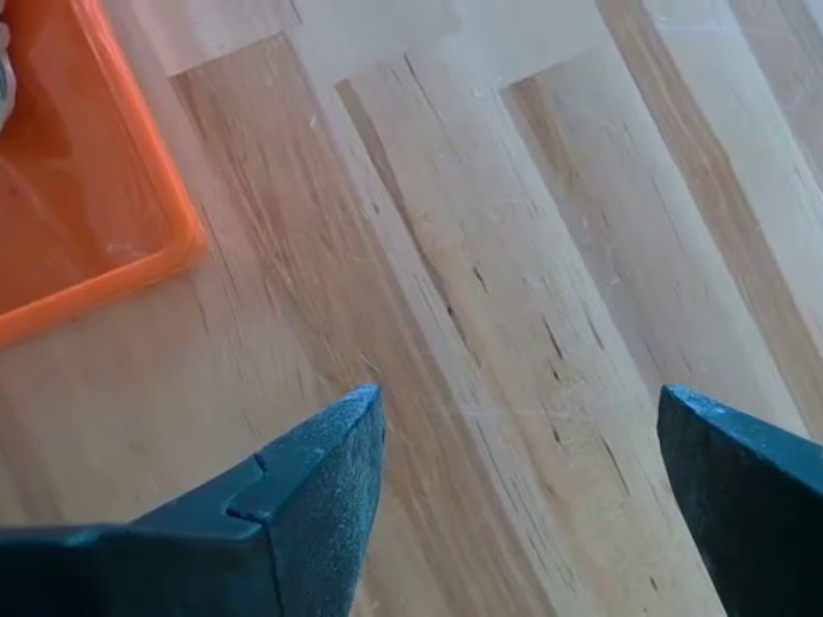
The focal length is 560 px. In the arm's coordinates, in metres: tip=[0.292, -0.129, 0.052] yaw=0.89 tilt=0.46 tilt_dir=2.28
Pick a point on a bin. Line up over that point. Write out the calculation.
Bin: pixel (40, 204)
Spot straight below the gripper: (492, 389)
Gap right in the picture ~ -0.133 m
Gap up in the picture ~ 0.053 m
Picture right, in the arm's axes = (cos(yaw), sin(yaw)) = (cos(0.89), sin(0.89)) = (0.629, 0.777)
Picture up, in the arm's axes = (-sin(yaw), cos(yaw)) = (-0.777, 0.629)
Move = gap right * picture right + gap up * picture up = -0.133 * (0.629, 0.777) + 0.053 * (-0.777, 0.629) = (-0.125, -0.070) m
Goal = tip + move = (0.292, -0.129) + (-0.125, -0.070) = (0.167, -0.199) m
Distance to move = sqrt((-0.125)**2 + (-0.070)**2) = 0.143 m
Already lined up (within 0.02 m)? 0.143 >= 0.02, so no
